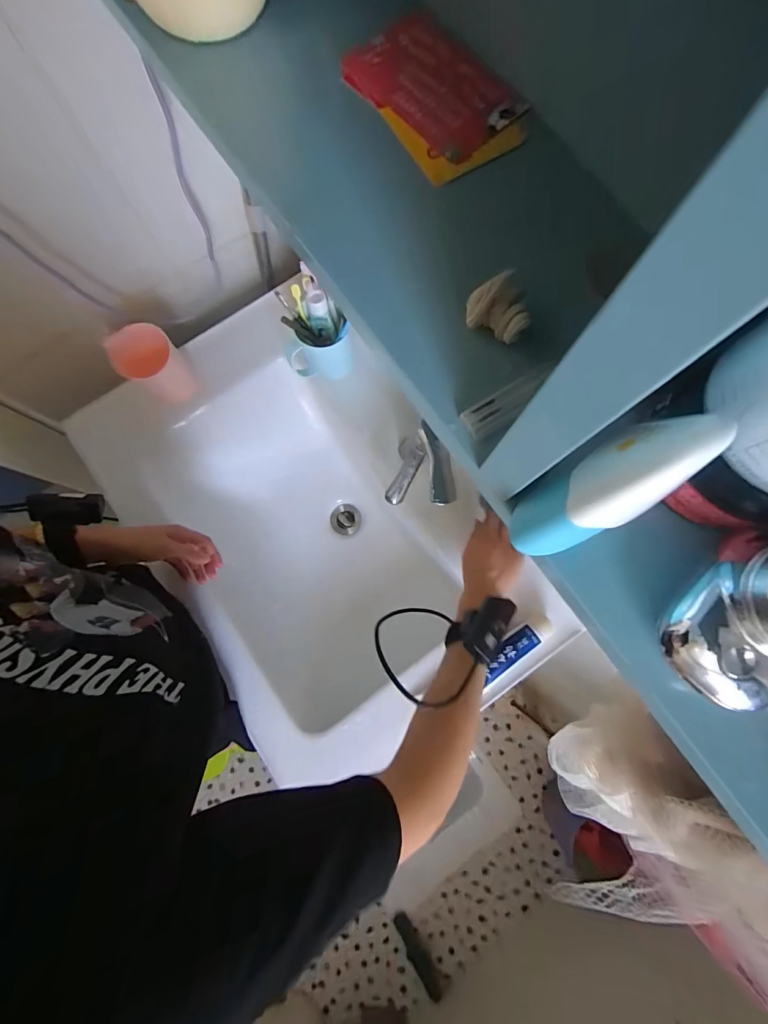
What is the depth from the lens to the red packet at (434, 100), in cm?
20.5
